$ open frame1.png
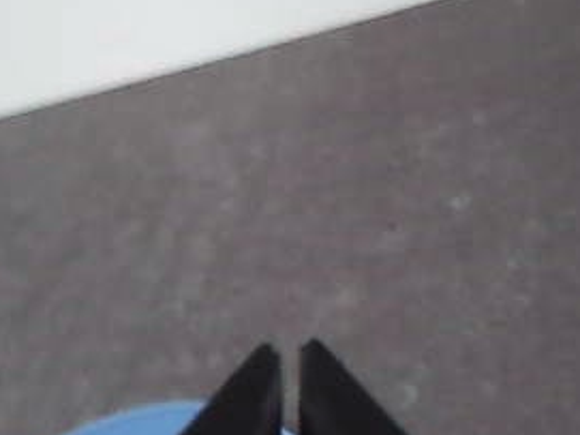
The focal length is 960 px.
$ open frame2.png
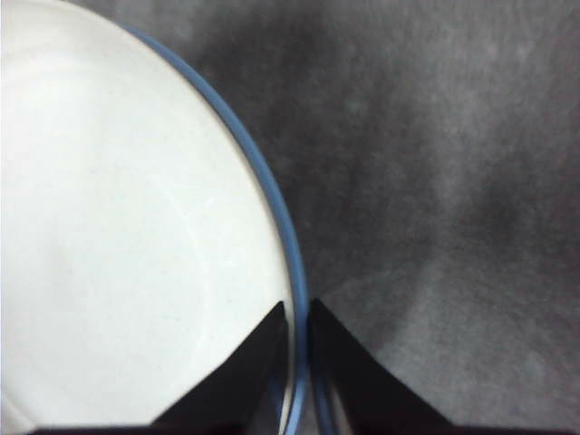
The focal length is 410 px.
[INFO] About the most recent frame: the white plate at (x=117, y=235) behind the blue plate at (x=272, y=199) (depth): 0.04m
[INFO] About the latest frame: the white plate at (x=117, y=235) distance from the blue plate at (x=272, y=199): 0.08m
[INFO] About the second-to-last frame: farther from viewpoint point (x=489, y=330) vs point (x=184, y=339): point (x=184, y=339)
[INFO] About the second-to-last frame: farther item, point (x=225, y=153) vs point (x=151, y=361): point (x=225, y=153)
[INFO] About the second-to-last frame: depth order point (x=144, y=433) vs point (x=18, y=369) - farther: point (x=18, y=369)
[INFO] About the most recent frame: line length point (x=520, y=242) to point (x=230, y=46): 0.18m
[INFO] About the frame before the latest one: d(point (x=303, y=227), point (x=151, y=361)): 0.12m
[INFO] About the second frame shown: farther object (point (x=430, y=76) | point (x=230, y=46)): point (x=230, y=46)
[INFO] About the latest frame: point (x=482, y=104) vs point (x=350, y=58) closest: point (x=482, y=104)
